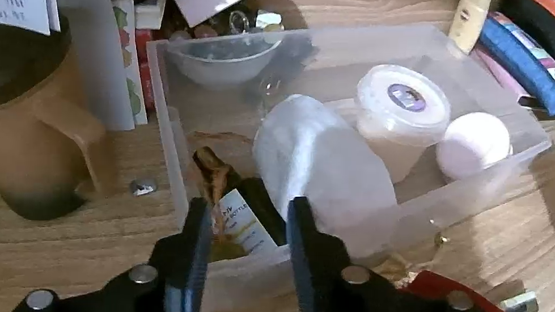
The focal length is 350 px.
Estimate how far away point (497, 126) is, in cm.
20.6
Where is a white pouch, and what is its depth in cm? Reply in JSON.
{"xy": [319, 157], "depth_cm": 14.4}
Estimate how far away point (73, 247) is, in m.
0.190
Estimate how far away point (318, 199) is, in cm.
13.2
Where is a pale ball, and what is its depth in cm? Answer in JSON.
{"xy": [475, 143], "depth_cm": 20.9}
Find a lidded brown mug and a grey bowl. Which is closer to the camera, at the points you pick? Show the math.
Lidded brown mug: at (7, 106), depth ≈ 13.4 cm
Grey bowl: at (223, 63), depth ≈ 25.4 cm
Compare the depths: 13.4 < 25.4
Closer to the camera: lidded brown mug
